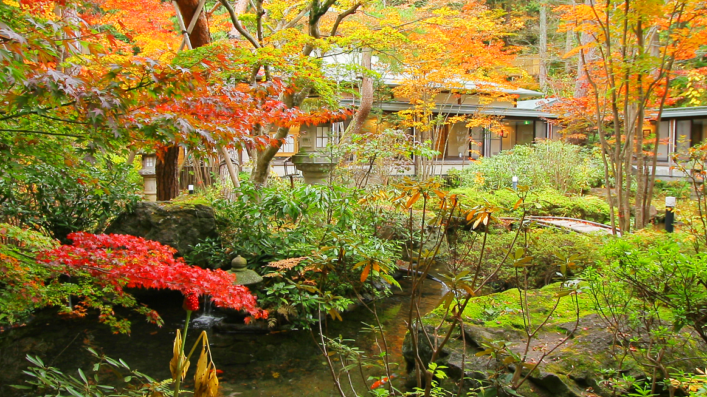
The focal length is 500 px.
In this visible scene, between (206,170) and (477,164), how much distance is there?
26.1ft

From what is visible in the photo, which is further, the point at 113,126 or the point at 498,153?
the point at 498,153

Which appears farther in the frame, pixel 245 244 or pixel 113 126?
pixel 245 244

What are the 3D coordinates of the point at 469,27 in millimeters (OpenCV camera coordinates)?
(2806, -4172, 11737)

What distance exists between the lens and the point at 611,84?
222 inches

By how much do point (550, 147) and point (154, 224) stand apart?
34.5 feet

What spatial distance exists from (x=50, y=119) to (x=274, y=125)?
5.04 meters

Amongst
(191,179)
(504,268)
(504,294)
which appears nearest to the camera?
(504,294)

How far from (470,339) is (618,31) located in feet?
15.8

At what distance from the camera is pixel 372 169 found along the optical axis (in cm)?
984

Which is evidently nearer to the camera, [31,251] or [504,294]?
[31,251]

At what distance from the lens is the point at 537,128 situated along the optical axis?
21451 mm

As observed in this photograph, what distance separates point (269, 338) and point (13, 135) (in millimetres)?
4240

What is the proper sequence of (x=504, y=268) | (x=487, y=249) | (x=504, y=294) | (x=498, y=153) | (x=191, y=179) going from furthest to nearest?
(x=498, y=153)
(x=191, y=179)
(x=487, y=249)
(x=504, y=268)
(x=504, y=294)

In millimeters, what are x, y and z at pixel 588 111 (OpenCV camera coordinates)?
(6203, -2327, 12899)

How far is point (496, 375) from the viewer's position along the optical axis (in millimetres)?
3210

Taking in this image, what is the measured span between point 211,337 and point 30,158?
3.95 metres

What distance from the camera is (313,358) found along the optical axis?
5751 mm

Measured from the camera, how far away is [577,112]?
1421cm

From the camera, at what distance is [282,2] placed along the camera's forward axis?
27.1 ft

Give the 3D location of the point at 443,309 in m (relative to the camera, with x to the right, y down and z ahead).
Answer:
(0.86, 1.03, 4.84)

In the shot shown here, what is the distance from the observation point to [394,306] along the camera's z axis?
7.45 meters

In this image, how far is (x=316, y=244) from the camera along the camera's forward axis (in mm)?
6608
